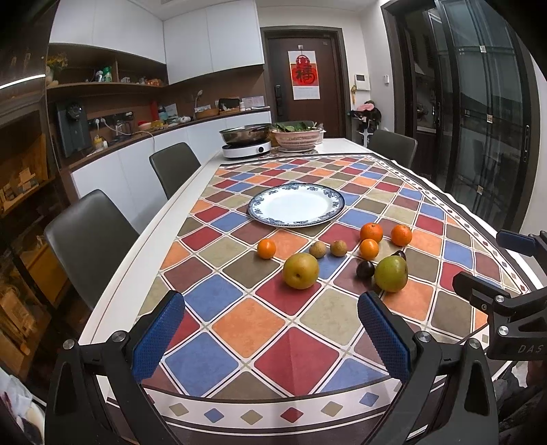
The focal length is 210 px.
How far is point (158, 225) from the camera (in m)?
0.490
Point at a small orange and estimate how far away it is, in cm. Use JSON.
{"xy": [401, 233], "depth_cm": 30.6}
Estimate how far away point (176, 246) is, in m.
0.396
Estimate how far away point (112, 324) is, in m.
0.236
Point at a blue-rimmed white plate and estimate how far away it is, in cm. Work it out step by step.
Location: (295, 204)
Opposite edges: (249, 205), (344, 205)
Apparent size = 344 − 249 = 95 px
Real size ≈ 21.6 cm
Distance from the camera = focal length × real size ÷ apparent size = 210 × 21.6 ÷ 95 = 47.7 cm
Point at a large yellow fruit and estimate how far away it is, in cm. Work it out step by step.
Location: (301, 268)
Opposite edges: (282, 271), (319, 271)
Apparent size = 319 − 282 = 37 px
Real size ≈ 4.7 cm
Distance from the camera = focal length × real size ÷ apparent size = 210 × 4.7 ÷ 37 = 26.7 cm
